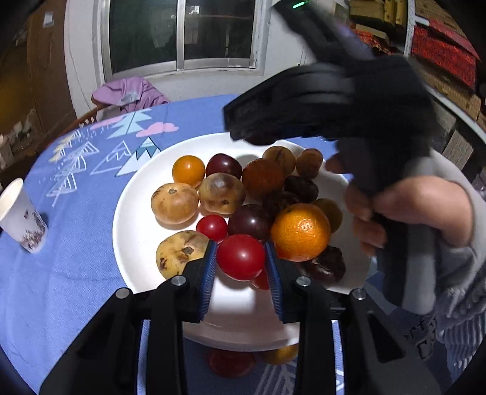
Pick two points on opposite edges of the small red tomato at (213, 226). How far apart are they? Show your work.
Real size ≈ 2.5 cm
Opposite edges: (201, 219), (226, 233)
Apparent size = sqrt((226 - 201)^2 + (233 - 219)^2) = 29 px
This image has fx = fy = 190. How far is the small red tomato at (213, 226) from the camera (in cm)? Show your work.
Depth = focal length * real size / apparent size = 190 * 2.5 / 29 = 16.4 cm
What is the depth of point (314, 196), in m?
0.194
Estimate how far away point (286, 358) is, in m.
0.092
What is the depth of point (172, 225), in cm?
17.6
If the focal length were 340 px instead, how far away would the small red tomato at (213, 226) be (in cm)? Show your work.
Depth = focal length * real size / apparent size = 340 * 2.5 / 29 = 29.3 cm
